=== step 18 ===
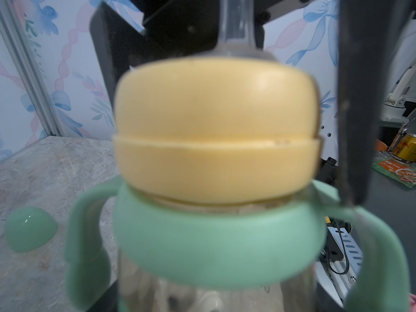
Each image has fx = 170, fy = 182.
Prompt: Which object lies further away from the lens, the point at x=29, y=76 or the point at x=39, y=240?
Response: the point at x=29, y=76

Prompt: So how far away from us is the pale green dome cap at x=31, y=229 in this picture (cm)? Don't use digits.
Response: twenty-nine centimetres

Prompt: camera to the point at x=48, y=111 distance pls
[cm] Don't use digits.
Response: sixty-one centimetres

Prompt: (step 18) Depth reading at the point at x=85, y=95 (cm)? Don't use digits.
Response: fifty-nine centimetres

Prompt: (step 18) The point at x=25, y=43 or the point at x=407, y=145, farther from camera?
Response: the point at x=407, y=145

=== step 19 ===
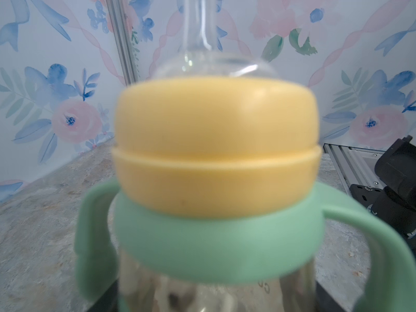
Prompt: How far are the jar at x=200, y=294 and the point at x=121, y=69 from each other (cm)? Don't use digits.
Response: seventy-seven centimetres

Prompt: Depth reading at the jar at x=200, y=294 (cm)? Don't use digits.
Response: six centimetres

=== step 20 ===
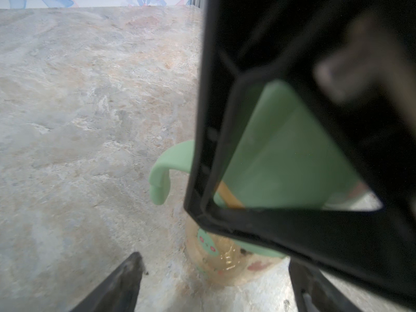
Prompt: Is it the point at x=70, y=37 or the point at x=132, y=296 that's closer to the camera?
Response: the point at x=132, y=296

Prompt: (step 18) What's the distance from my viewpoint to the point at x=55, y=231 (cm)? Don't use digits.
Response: thirty-two centimetres

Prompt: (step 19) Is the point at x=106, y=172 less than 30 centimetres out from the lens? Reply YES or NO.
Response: NO

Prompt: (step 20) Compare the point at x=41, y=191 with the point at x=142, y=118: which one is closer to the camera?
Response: the point at x=41, y=191

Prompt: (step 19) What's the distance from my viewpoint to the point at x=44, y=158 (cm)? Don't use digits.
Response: forty-eight centimetres

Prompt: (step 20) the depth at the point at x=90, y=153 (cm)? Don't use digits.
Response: nineteen centimetres

